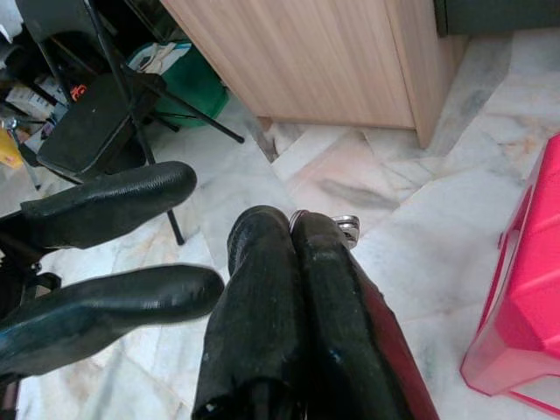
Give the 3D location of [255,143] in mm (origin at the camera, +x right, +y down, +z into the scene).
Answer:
(-81, -223, 1299)

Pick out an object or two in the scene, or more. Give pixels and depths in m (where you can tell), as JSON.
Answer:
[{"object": "keys", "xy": [342, 227]}, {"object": "stool", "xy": [516, 332], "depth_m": 0.331}]

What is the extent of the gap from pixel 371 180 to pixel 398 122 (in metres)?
0.173

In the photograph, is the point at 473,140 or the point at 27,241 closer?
the point at 27,241

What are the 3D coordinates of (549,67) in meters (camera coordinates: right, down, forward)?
(0.702, -0.349, 0.901)

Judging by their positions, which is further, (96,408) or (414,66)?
(96,408)

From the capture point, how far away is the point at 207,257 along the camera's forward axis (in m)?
1.154

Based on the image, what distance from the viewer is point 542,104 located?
2.852 feet

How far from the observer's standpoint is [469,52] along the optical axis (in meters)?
1.037

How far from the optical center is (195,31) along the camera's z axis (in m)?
0.937

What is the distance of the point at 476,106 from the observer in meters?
0.948

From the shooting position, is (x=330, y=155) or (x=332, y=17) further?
(x=330, y=155)

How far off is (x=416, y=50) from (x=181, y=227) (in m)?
0.930

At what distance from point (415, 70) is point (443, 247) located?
16.09 inches

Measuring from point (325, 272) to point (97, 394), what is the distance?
126.5 centimetres

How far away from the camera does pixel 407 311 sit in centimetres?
79.2

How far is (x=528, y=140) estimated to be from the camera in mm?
845

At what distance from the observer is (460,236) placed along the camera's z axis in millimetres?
815
